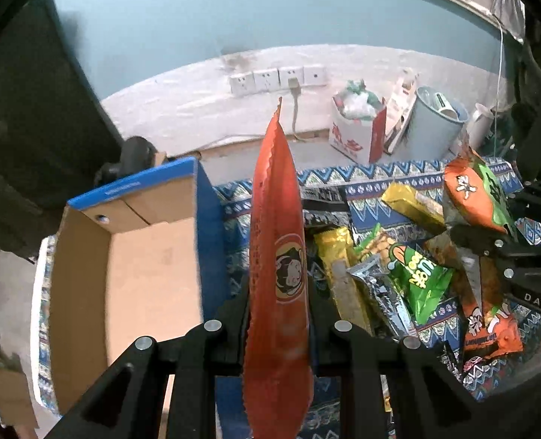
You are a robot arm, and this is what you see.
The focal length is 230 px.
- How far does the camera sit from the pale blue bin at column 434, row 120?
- The camera is 57.5 centimetres from the pale blue bin at column 434, row 120.
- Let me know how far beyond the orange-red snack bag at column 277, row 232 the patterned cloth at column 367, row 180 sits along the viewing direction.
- The patterned cloth at column 367, row 180 is 22.4 centimetres farther back.
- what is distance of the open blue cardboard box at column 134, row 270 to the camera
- Depth: 28.6 centimetres.
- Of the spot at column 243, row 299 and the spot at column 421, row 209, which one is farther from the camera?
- The spot at column 421, row 209 is further.
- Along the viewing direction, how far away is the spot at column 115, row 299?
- The depth is 26.5 centimetres.
